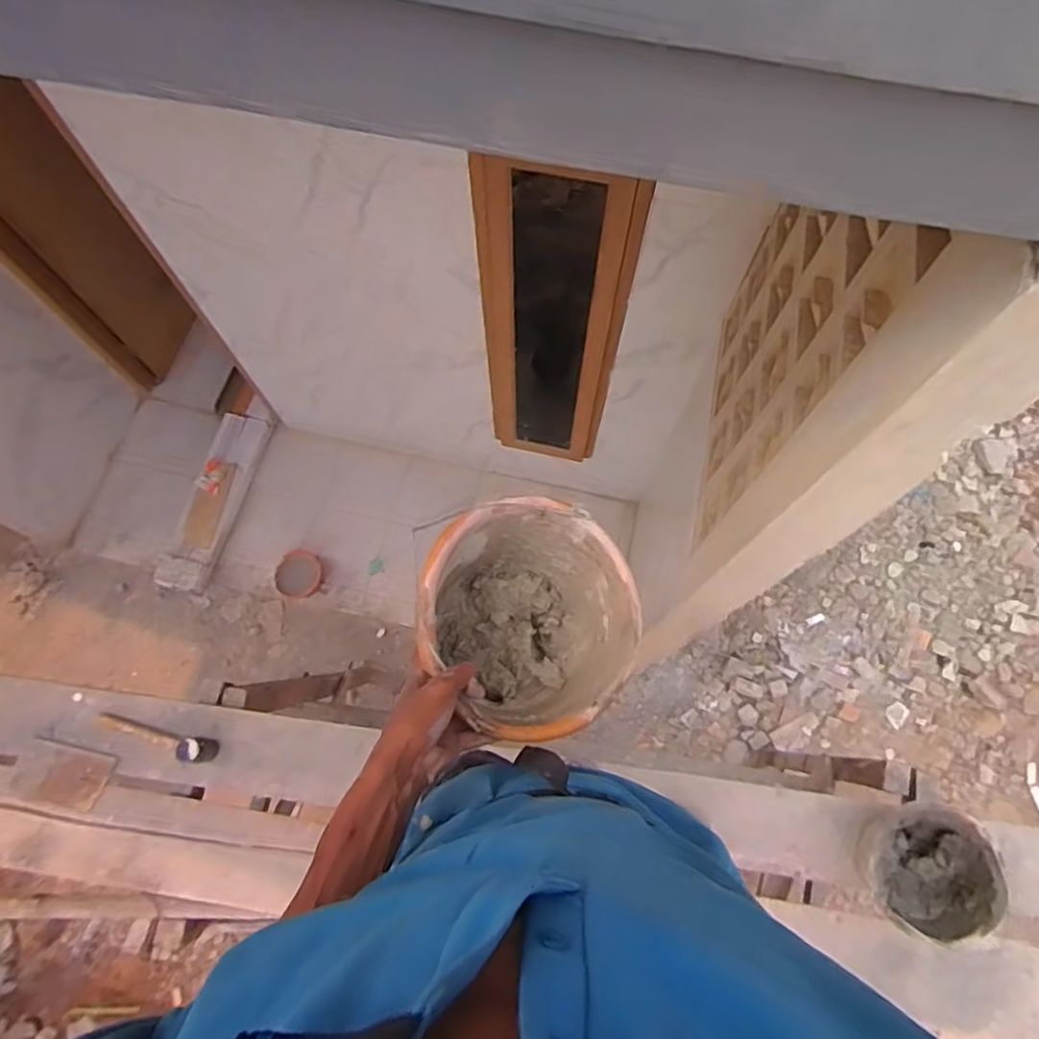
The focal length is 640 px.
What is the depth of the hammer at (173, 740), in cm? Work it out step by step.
Opposite edges: (101, 721), (219, 751)
True size parallel to the image plane ≈ 27.8 cm
Size in the image = √((219 - 101)² + (751 - 721)²) = 122 px
Distance from the camera = focal length · true size / size in the image = 640 · 27.8 / 122 = 145.8 cm
